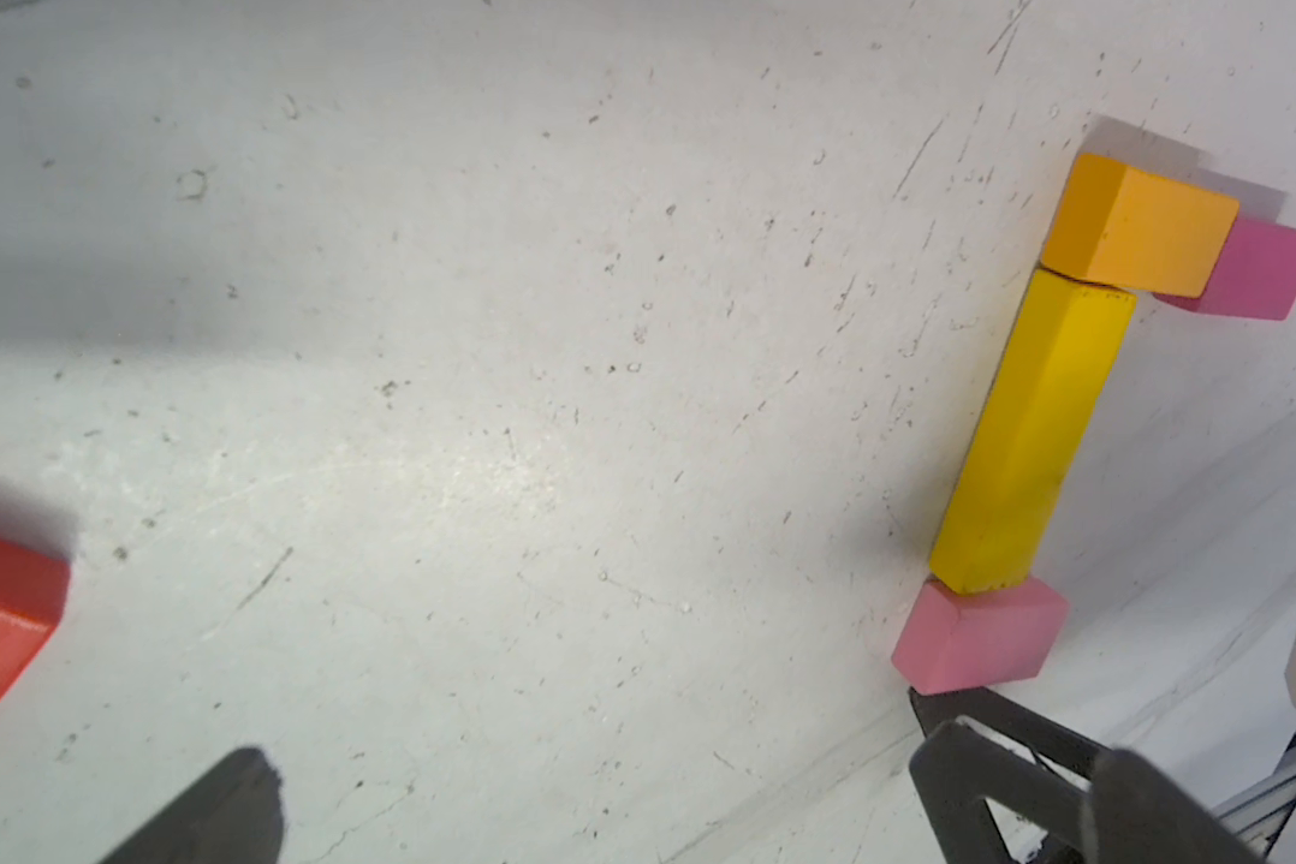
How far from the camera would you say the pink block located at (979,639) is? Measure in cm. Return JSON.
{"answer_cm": 25.0}
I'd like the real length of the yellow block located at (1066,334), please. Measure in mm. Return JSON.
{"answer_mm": 90}
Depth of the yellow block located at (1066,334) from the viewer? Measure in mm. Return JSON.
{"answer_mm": 216}
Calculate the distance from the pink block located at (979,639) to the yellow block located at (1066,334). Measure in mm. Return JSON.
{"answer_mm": 95}
